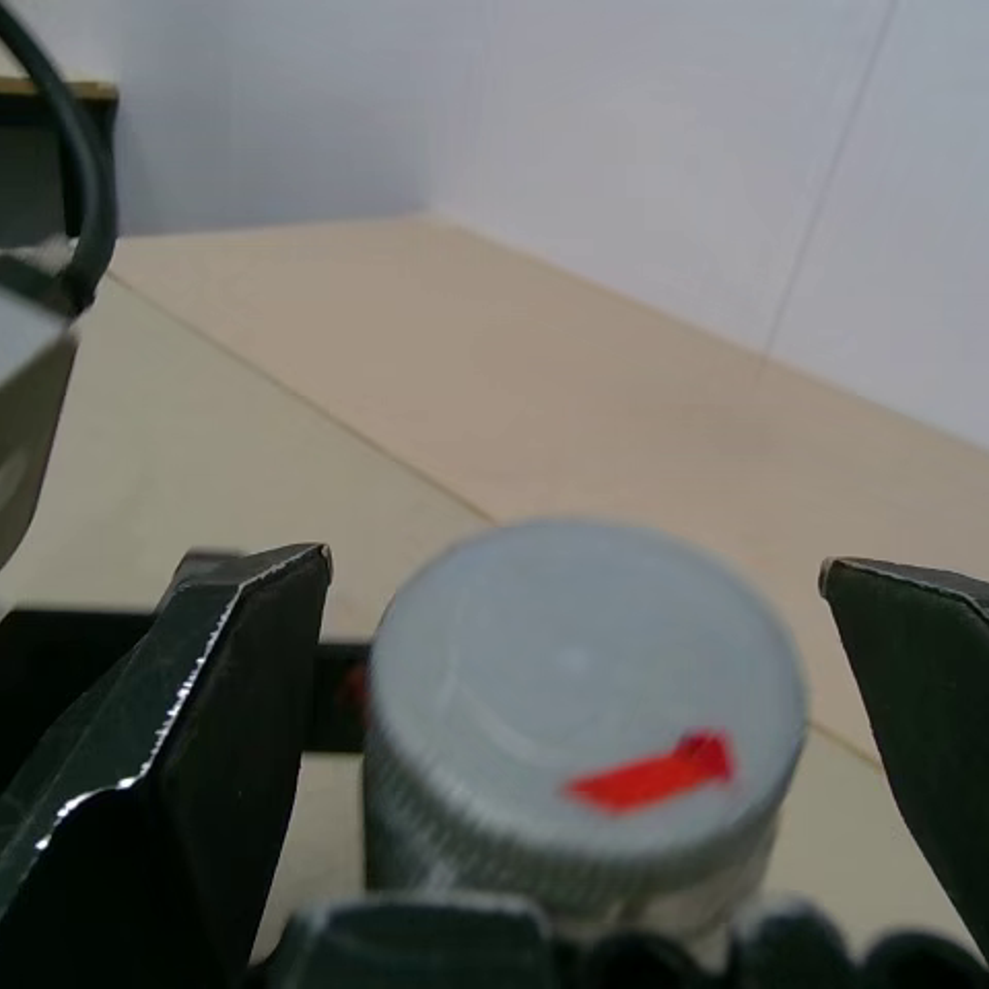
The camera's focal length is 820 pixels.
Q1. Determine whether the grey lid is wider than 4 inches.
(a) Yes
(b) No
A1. (b) No

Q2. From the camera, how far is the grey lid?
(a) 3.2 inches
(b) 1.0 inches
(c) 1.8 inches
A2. (a) 3.2 inches

